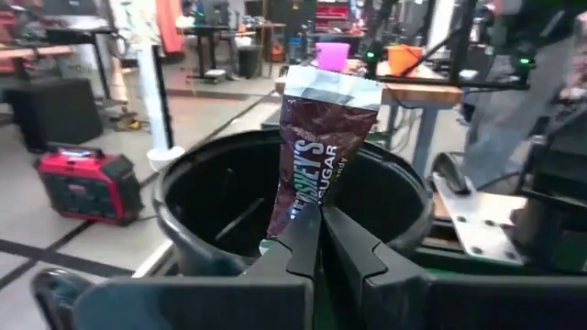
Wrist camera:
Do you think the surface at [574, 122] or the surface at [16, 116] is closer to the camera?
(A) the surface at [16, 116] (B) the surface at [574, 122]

(B) the surface at [574, 122]

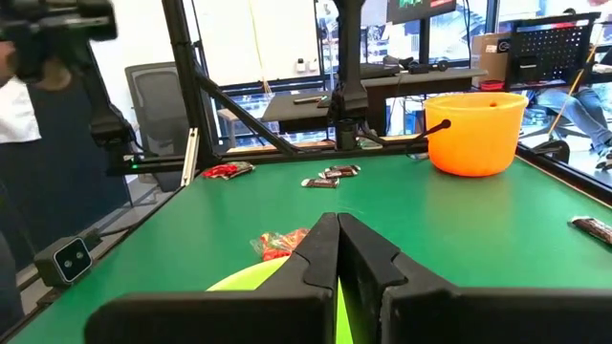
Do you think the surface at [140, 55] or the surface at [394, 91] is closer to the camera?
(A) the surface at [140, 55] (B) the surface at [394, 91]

(B) the surface at [394, 91]

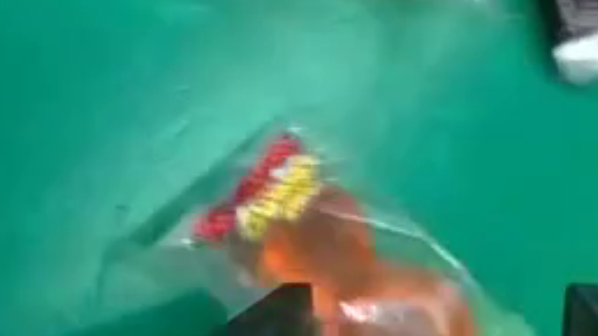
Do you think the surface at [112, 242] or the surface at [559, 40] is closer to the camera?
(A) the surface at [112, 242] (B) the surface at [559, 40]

(A) the surface at [112, 242]

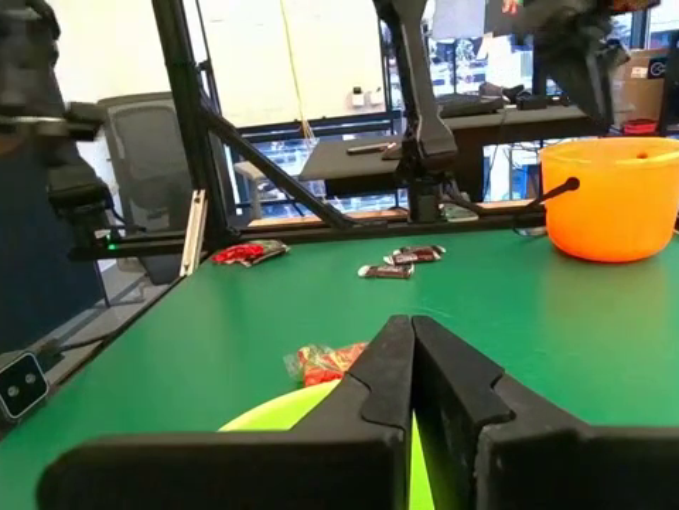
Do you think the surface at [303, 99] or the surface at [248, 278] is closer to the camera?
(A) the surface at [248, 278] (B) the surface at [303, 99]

(A) the surface at [248, 278]

